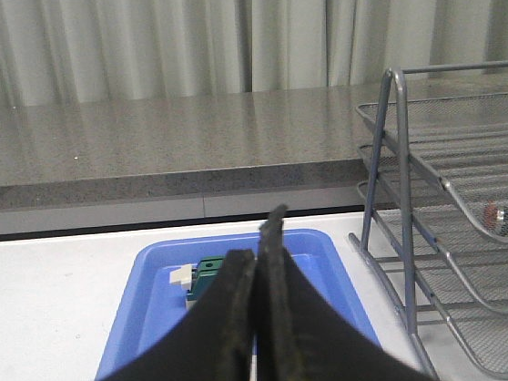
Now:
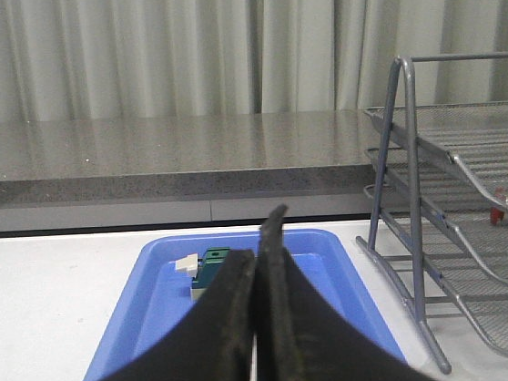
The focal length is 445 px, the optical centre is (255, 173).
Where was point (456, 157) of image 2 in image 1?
[447, 184]
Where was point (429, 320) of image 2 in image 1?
[420, 328]
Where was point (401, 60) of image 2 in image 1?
[392, 72]
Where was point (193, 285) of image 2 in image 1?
[188, 297]
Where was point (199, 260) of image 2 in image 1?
[194, 270]
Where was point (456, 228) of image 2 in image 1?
[447, 253]
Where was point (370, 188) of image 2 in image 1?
[363, 185]
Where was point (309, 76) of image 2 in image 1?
[300, 52]
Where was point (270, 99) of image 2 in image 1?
[261, 78]
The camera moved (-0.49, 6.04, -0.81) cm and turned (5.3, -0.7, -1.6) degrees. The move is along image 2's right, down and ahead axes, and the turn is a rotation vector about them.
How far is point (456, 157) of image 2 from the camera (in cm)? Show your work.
Same point in image 1: (447, 184)
Lens distortion: small
With the camera's turn undone = (447, 184) rotated by (-5.3, 0.7, 1.6) degrees = (454, 231)
Parallax in y = 231 - 157 = 74 px
Pixels from centre = 231 - 173 = 58 px
Depth = (focal length * move down - pixels from centre * move ahead) / parallax = (445 * 6.04 - 58 * (-0.81)) / 74 = (2687.8 - (-46.98)) / 74 = 2734.78 / 74 = 37.0 cm
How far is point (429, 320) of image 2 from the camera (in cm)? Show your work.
Same point in image 1: (420, 328)
Lens distortion: small
With the camera's turn undone = (420, 328) rotated by (-5.3, 0.7, 1.6) degrees = (428, 382)
Parallax in y = 382 - 320 = 62 px
Pixels from centre = 382 - 173 = 209 px
Depth = (focal length * move down - pixels from centre * move ahead) / parallax = (445 * 6.04 - 209 * (-0.81)) / 62 = (2687.8 - (-169.29)) / 62 = 2857.09 / 62 = 46.1 cm
